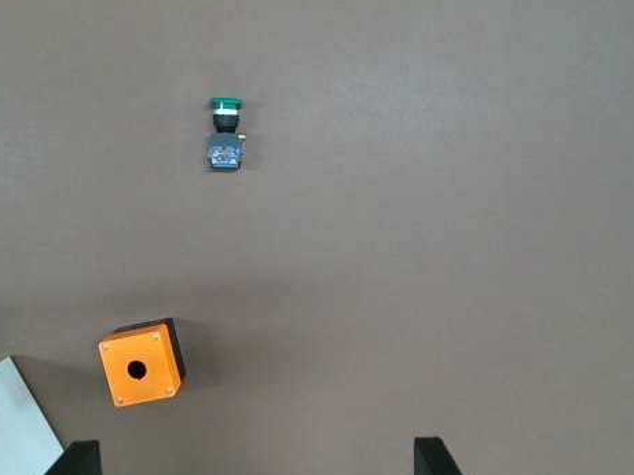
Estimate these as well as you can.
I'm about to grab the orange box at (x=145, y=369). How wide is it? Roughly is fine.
8 centimeters, roughly.
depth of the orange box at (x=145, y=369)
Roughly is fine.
About 60 centimeters.
